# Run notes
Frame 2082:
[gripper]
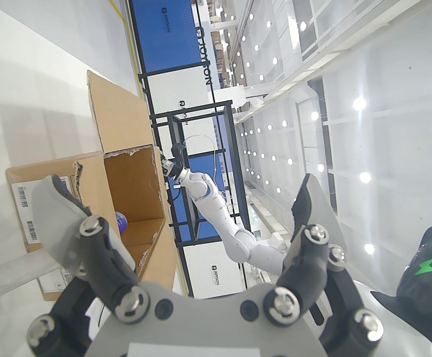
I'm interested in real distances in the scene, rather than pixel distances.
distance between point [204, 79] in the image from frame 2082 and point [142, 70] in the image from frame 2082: 104 cm
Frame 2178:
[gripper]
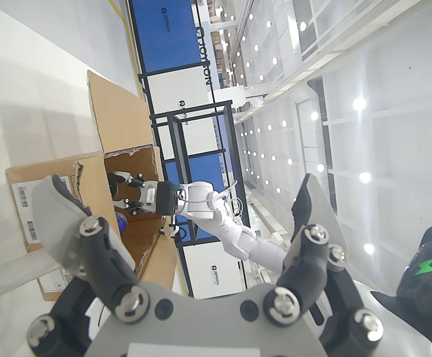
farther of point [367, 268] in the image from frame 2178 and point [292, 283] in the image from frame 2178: point [367, 268] in the image from frame 2178
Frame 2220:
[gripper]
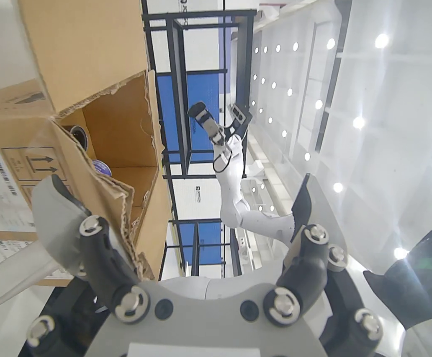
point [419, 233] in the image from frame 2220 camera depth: 356 cm
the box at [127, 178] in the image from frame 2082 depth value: 59 cm
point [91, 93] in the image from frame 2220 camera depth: 18 cm
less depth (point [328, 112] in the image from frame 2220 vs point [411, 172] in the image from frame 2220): point [411, 172] in the image from frame 2220
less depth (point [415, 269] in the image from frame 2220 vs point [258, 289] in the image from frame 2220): point [258, 289] in the image from frame 2220
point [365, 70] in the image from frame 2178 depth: 395 cm
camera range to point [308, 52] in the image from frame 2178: 458 cm
